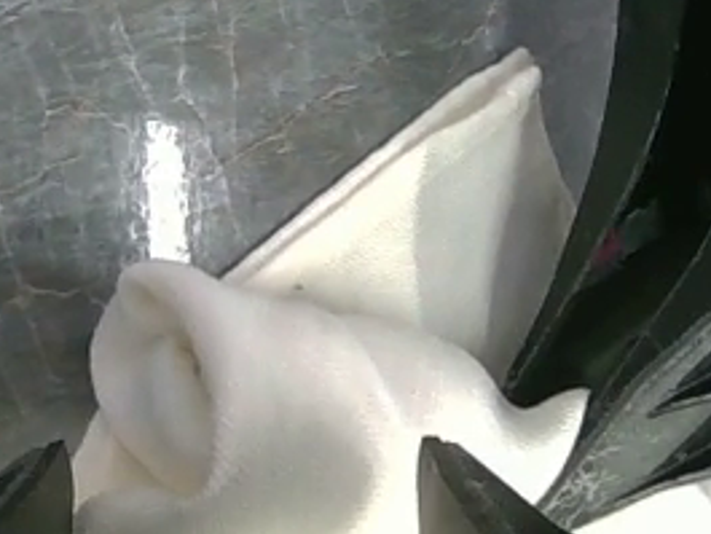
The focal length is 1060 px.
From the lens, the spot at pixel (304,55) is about 21.0 cm away.
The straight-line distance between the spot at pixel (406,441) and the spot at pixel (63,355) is 6.2 cm.
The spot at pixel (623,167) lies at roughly 22.5 cm from the camera.
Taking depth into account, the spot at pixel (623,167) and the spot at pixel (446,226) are 4.3 cm apart.
